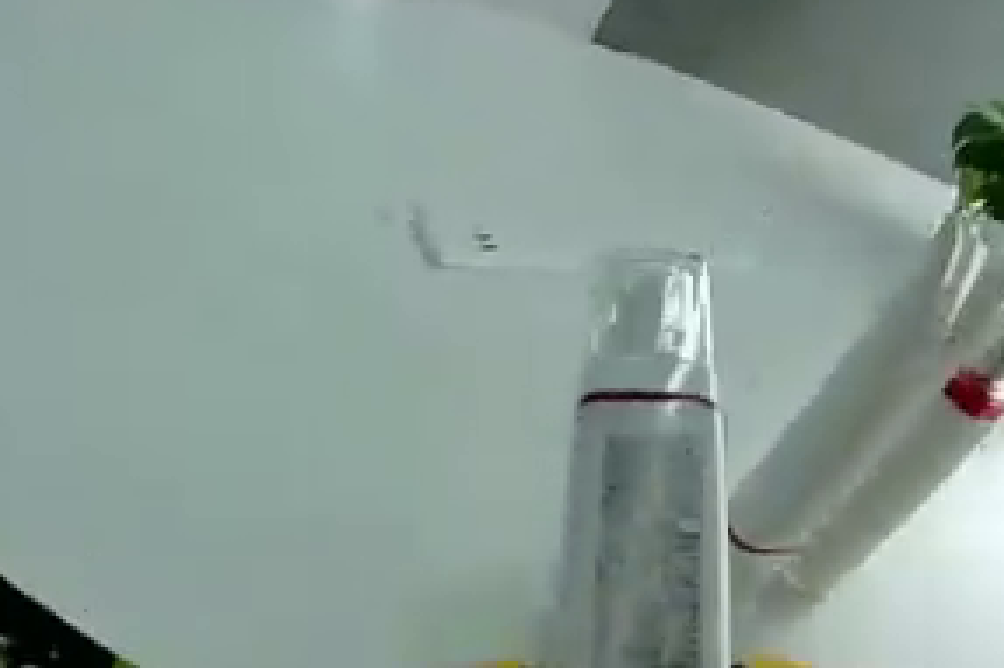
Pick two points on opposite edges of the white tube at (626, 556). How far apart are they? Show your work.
Real span ≈ 2.6 cm
Endpoints: (563, 555), (724, 559)
Span in pixels = √((724 − 563)² + (559 − 555)²) = 161 px
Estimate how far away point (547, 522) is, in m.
0.294
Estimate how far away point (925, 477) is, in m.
0.282
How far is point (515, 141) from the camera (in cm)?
59.7
